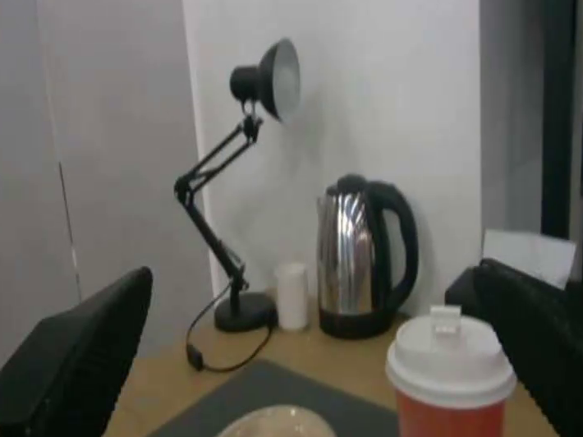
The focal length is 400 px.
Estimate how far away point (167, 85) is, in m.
1.19
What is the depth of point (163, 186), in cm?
123.2
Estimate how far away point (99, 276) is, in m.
1.17
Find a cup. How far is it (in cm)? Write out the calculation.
Location: (449, 371)
Opposite edges: (398, 414), (504, 409)
Span in the image = sqrt((504 - 398)^2 + (414 - 409)^2) = 106 px
Actual span ≈ 7.0 cm
Depth = focal length * actual span / span in the image = 400 * 7.0 / 106 = 26.4 cm
